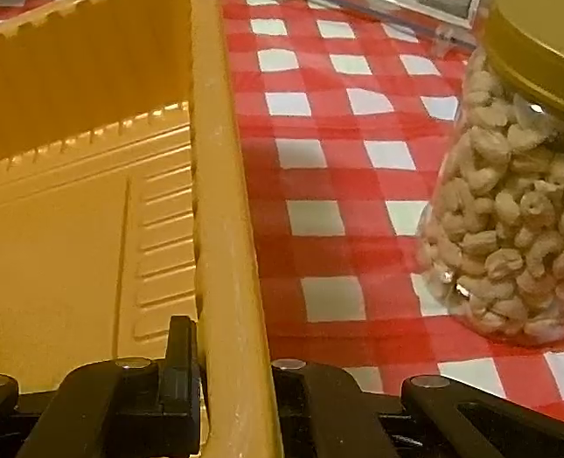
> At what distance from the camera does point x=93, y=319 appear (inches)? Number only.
8.2
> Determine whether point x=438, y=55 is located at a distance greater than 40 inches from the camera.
No
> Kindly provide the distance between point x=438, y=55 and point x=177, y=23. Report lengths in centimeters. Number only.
26.6
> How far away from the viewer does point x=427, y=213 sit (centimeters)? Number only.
30.5
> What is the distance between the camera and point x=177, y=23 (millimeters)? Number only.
271
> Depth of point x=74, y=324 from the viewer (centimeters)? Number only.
21.0
